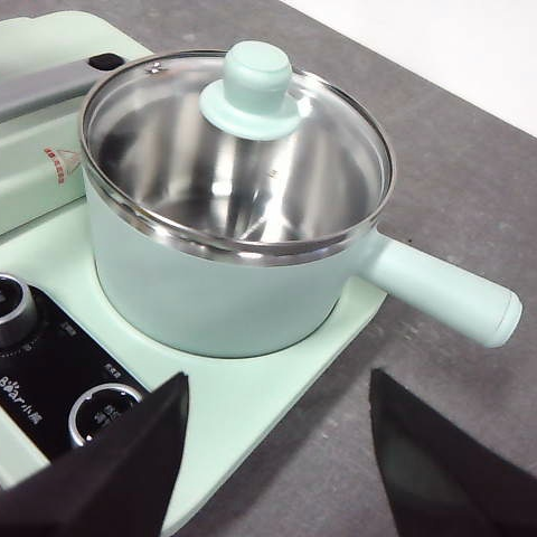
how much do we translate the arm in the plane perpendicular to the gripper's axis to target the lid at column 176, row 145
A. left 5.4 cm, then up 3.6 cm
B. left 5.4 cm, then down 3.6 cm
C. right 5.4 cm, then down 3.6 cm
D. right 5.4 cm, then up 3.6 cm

A

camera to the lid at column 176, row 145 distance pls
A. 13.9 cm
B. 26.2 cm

B

